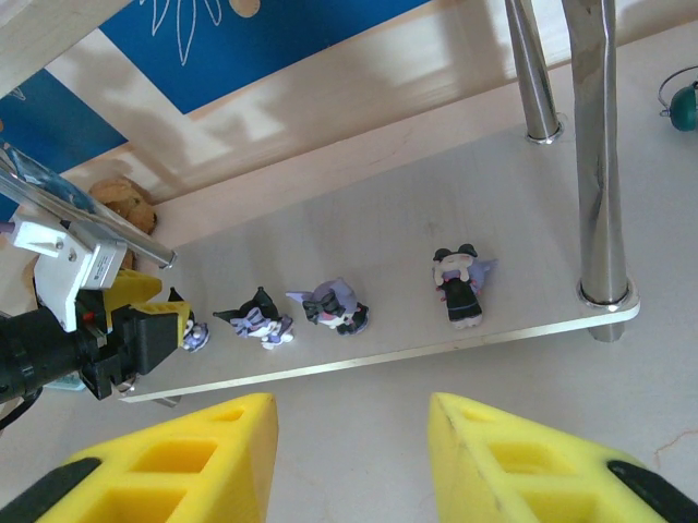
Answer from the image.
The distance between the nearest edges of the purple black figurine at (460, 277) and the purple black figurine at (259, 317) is 13.9 centimeters.
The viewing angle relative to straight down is 44°.
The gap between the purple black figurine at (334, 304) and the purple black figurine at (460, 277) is 6.1 centimeters.
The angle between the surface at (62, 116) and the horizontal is 90°.
